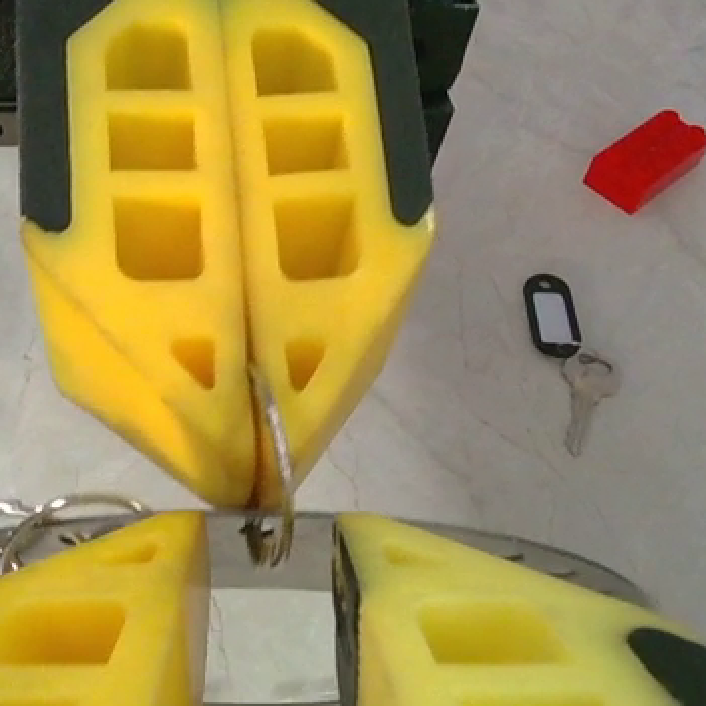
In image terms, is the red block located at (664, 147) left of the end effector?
nope
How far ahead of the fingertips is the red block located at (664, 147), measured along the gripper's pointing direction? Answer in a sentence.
Depth-wise, along the approach, the red block located at (664, 147) lies in front of the fingers by 332 millimetres.
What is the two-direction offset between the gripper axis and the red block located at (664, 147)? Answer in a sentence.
To center the red block located at (664, 147) on the tool axis, the gripper moves 211 millimetres to the right and 60 millimetres down.
